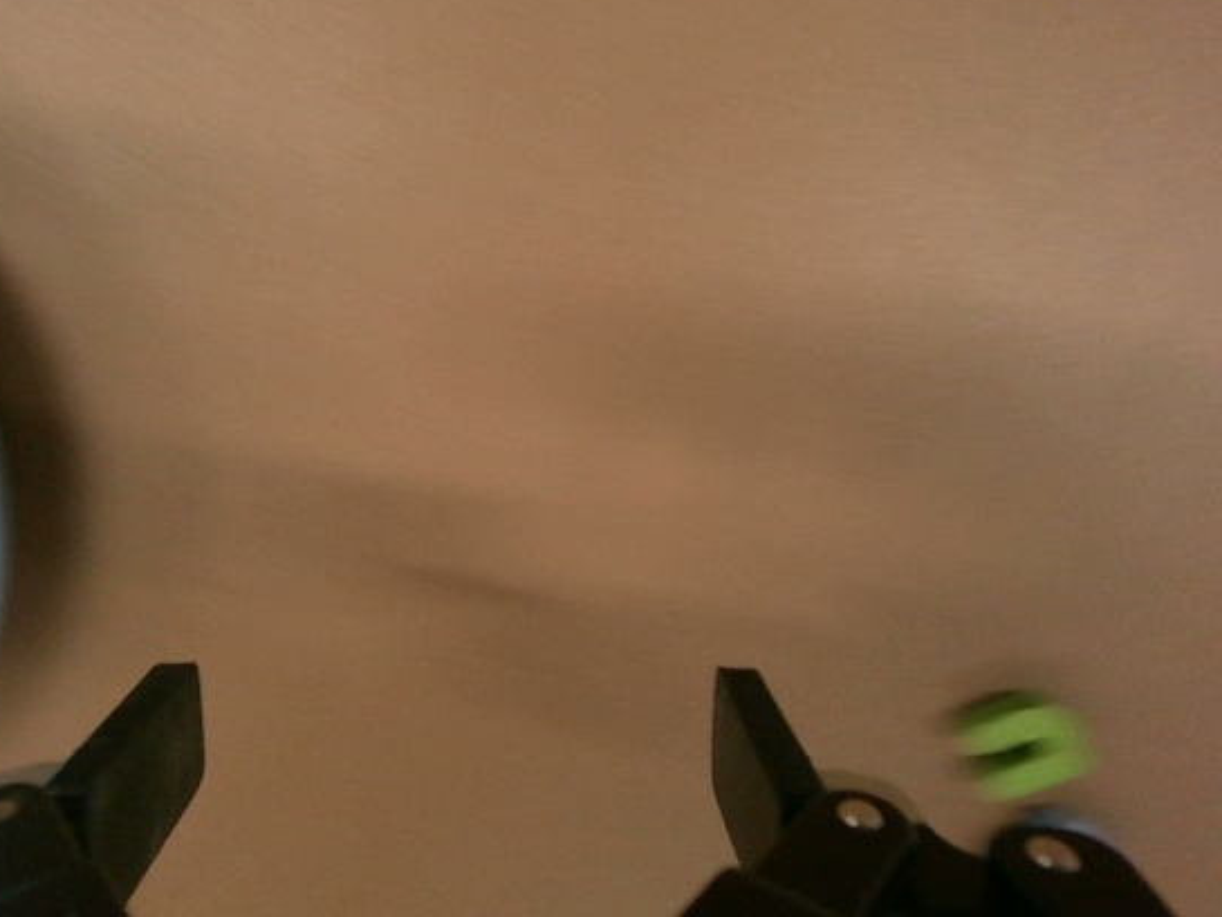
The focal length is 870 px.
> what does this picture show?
a blurry close view of a brown surface with dark gripper fingers at the bottom and a small bright green object near the lower right.
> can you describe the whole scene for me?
a plain brownish surface fills most of the frame, blurred as if the camera is moving. two dark gripper fingers poke in from the bottom, and there's a small lime green object by the right one. something dark and rounded is cut off at the left edge.
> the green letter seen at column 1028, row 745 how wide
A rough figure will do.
0.03 metres
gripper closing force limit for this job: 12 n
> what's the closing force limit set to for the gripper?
the gripper's closing force limit is 12 n.
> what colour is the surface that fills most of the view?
tan brown
